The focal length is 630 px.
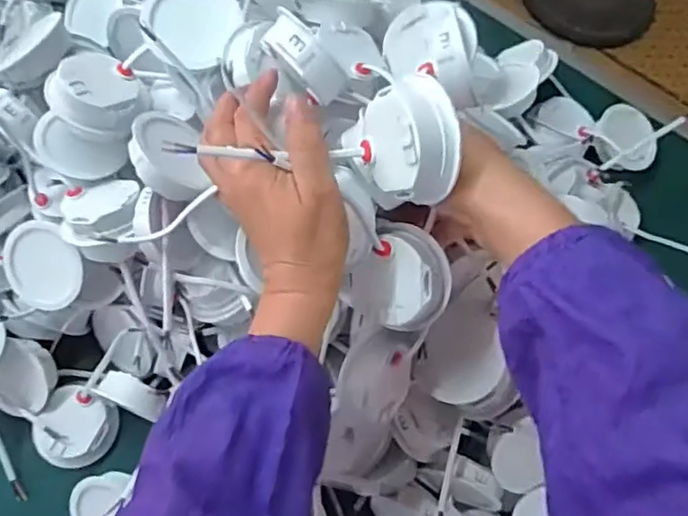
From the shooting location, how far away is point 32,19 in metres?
0.558

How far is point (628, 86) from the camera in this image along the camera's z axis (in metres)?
1.742

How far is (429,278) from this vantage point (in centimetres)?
40.6

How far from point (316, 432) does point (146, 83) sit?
1.056ft

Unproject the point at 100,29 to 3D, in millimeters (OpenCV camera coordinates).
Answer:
(-217, -203, 532)

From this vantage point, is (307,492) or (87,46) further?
(87,46)

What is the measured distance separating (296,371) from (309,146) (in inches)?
4.98

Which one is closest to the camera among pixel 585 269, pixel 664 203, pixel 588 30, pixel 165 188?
pixel 585 269

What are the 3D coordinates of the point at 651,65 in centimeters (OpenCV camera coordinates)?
(85.4, -54.3, 183.9)

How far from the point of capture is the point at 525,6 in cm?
180.2

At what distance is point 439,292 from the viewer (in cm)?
42.0

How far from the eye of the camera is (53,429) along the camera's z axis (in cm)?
51.6

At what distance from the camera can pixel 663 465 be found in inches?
10.03

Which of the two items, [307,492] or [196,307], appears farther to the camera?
[196,307]

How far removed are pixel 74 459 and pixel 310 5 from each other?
438 millimetres

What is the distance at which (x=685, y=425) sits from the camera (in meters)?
0.257

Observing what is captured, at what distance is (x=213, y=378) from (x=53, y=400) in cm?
26.6

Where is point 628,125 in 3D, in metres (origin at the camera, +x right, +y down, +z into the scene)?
(0.300, -0.142, 0.698)

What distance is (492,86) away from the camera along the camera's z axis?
638 mm

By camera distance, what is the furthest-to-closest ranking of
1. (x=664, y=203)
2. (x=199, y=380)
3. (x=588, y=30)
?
1. (x=588, y=30)
2. (x=664, y=203)
3. (x=199, y=380)

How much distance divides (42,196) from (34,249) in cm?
5.0

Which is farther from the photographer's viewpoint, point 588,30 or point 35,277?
point 588,30

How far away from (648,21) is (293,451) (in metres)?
1.886
